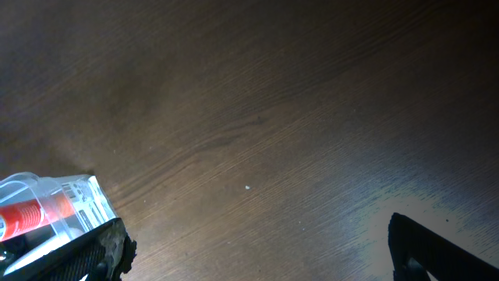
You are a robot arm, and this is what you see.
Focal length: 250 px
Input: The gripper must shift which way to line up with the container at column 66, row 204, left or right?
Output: Left.
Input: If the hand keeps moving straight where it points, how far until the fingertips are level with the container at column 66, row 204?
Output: 12.6 cm.
